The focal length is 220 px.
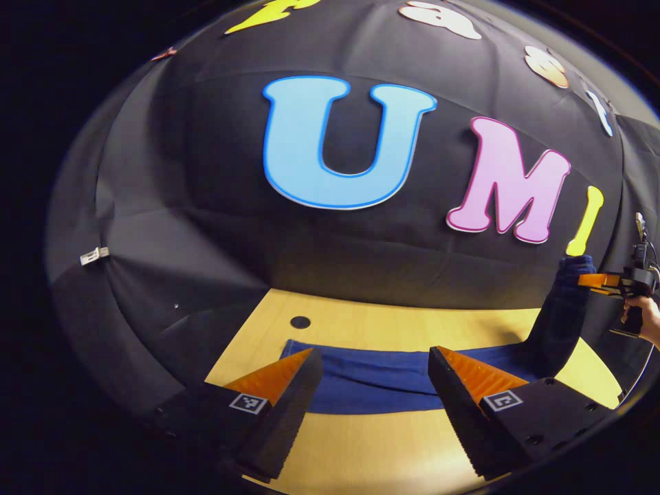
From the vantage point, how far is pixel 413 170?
39.5 centimetres

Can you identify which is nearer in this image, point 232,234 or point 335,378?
point 335,378

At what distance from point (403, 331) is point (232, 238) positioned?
0.550 metres

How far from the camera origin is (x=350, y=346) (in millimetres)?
493

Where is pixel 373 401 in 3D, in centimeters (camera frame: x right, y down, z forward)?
(6.6, 34.2, 32.4)

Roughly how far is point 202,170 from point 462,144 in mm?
597

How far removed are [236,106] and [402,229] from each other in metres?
0.502

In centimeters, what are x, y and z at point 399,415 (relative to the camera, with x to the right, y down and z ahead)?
(10.8, 36.3, 28.5)

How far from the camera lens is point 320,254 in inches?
21.67

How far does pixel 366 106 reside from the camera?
0.345 metres

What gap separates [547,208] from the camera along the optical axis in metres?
0.363

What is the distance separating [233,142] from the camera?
0.404 m

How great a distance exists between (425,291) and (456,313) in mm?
184

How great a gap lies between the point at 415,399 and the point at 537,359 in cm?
38.6

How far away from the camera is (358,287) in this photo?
61.2cm

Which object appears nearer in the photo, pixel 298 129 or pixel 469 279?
pixel 298 129

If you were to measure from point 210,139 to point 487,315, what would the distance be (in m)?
1.027

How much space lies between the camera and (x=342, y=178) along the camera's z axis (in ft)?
1.368

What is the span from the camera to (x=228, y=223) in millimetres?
525

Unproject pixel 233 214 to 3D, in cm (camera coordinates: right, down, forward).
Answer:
(-24.3, -9.1, 50.7)

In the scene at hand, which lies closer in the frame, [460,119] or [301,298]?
[460,119]
